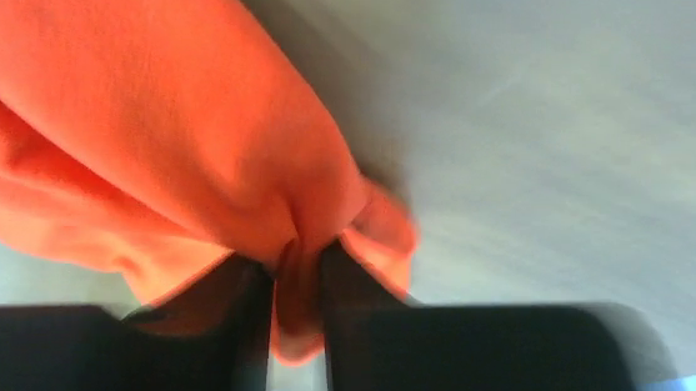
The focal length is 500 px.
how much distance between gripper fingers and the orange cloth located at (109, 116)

around 6.7 cm

